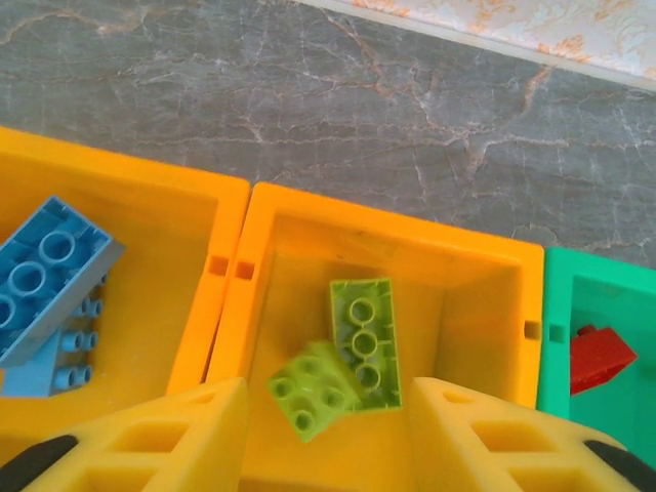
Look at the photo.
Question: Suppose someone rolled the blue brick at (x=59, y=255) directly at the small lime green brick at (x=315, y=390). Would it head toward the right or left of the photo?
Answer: right

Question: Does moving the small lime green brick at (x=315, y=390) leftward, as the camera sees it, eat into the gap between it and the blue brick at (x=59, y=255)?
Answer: yes

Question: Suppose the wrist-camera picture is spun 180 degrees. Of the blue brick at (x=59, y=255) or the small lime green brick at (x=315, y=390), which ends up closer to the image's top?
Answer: the small lime green brick

